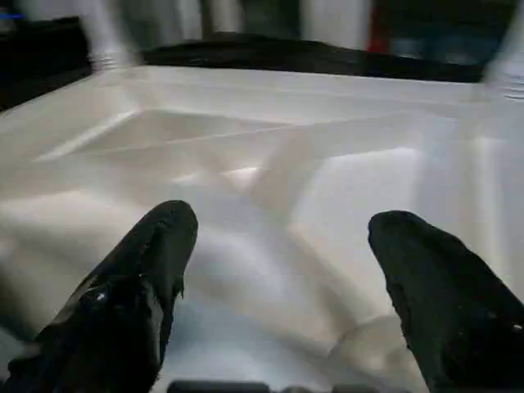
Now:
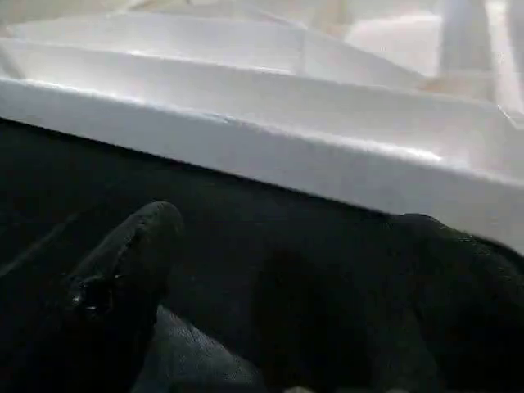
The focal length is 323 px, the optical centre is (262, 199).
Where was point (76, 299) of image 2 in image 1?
on the gripper
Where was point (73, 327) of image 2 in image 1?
on the gripper
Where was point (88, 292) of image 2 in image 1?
on the gripper
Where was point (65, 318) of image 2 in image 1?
on the gripper
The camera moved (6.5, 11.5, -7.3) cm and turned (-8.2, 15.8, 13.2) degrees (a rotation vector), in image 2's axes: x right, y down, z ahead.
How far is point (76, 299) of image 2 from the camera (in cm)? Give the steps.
Same point in image 1: it moves with the camera, so can't triangulate
Estimated depth ≈ 6.3 cm
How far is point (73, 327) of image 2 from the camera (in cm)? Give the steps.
Same point in image 1: it moves with the camera, so can't triangulate
Estimated depth ≈ 6.0 cm
